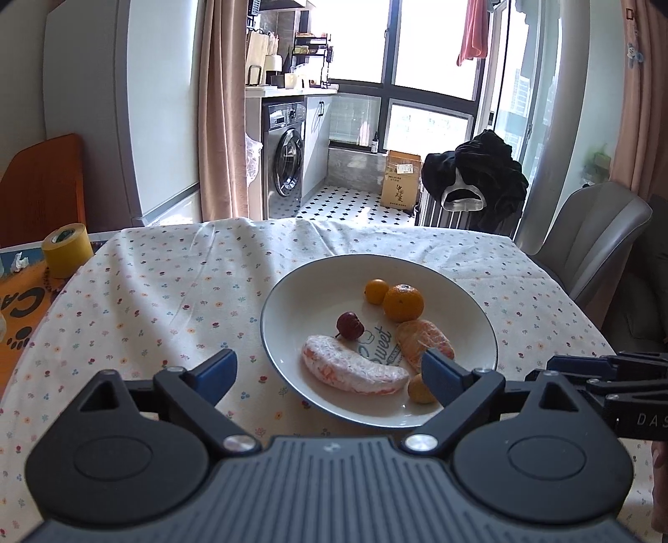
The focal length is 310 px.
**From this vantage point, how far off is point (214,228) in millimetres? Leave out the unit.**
454

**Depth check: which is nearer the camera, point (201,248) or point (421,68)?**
point (201,248)

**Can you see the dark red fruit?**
Yes

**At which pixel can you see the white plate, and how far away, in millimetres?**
(317,293), 309 mm

